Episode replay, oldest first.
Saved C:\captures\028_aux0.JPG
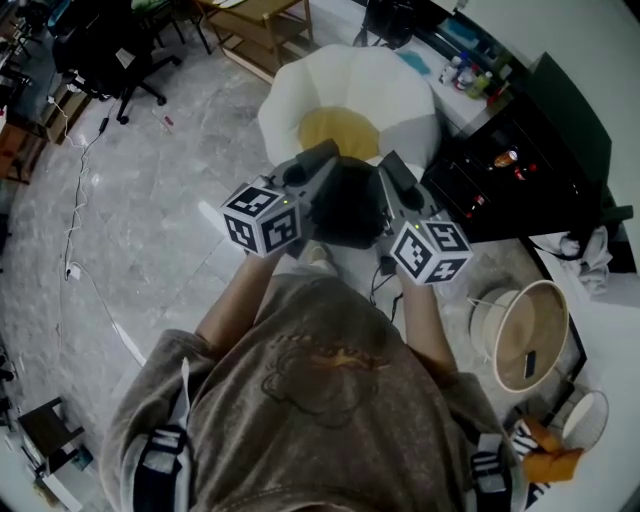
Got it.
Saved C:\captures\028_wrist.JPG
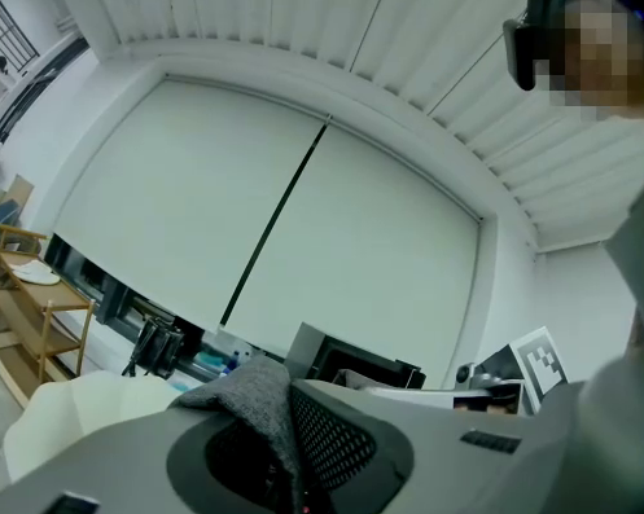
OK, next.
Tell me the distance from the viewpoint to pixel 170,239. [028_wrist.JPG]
0.989 m

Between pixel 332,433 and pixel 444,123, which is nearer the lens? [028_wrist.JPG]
pixel 332,433

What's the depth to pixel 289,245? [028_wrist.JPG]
1.188 m

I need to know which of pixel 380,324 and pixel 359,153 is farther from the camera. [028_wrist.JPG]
pixel 359,153

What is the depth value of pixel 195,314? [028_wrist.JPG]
0.942 m

